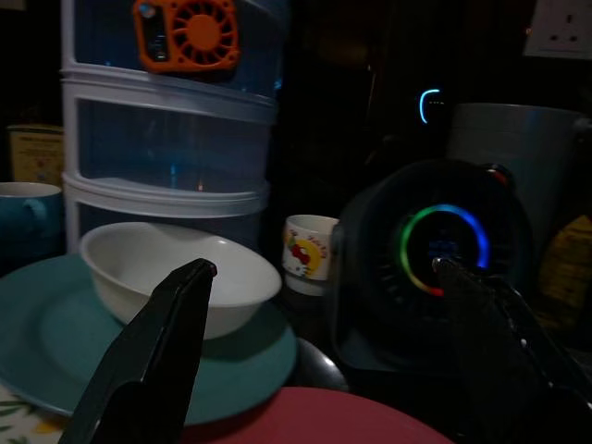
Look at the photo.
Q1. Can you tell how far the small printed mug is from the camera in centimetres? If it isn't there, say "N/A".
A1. 44.2 centimetres

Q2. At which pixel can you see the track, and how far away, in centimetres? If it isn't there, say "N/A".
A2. N/A

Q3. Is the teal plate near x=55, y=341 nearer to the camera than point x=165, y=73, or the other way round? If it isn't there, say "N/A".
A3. the teal plate near x=55, y=341

